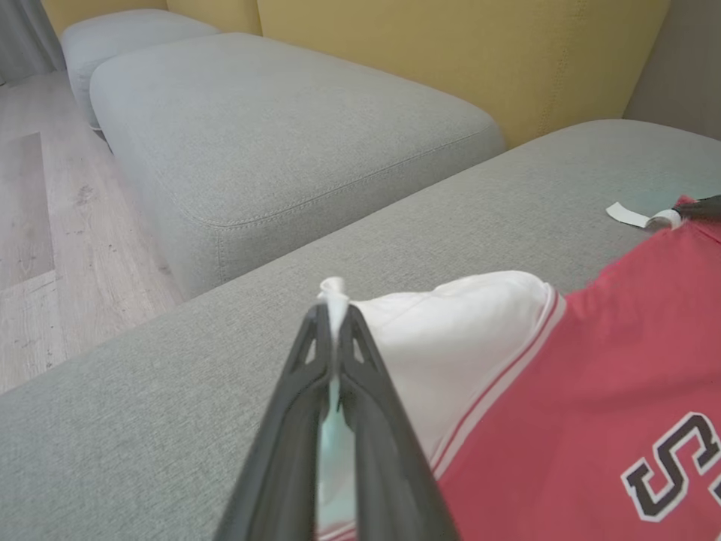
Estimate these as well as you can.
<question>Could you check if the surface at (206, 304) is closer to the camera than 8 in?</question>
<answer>No</answer>
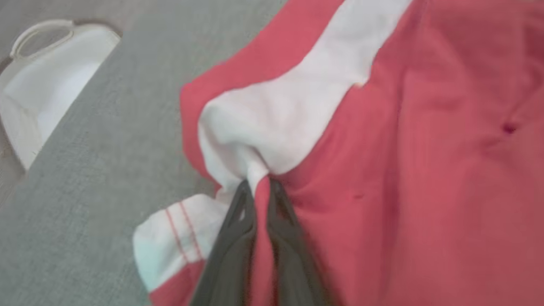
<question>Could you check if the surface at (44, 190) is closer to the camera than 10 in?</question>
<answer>Yes</answer>
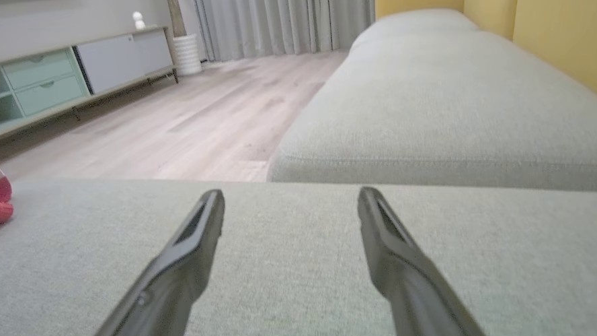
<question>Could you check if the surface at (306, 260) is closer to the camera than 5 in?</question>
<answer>No</answer>
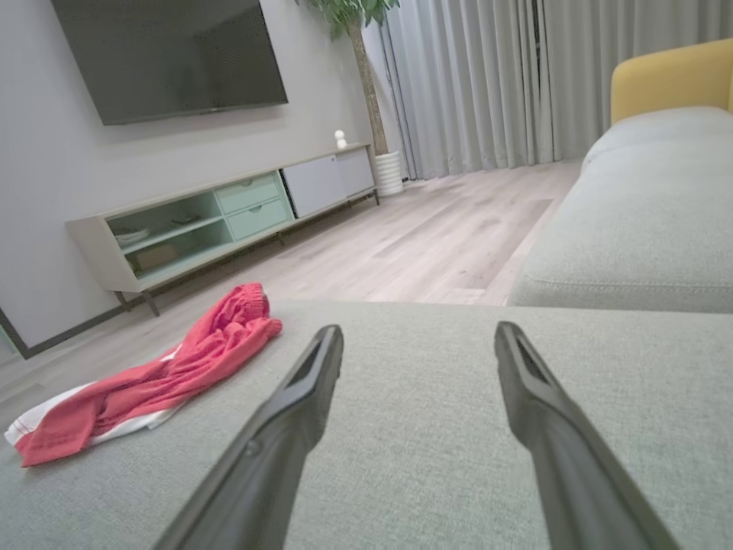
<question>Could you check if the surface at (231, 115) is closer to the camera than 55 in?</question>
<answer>No</answer>
